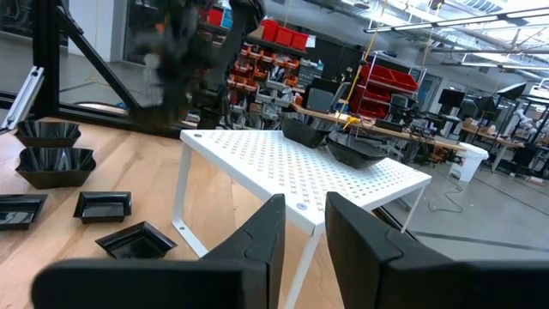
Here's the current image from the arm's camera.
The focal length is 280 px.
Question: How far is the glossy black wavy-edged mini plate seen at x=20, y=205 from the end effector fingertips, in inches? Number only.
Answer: 15.2

